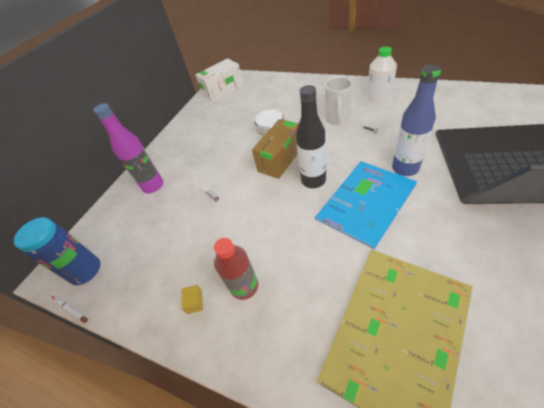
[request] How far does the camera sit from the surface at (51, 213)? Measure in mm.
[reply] ~831mm.
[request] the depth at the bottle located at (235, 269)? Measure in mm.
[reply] ~465mm.
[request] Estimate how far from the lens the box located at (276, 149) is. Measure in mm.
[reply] ~680mm.
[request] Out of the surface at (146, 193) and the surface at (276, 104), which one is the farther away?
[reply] The surface at (276, 104).
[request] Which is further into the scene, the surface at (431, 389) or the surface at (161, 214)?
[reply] The surface at (161, 214).
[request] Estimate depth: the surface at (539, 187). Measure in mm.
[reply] ~472mm.
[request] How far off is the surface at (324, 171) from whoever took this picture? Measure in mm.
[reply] ~661mm.
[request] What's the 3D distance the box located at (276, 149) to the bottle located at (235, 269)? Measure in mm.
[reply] ~320mm.
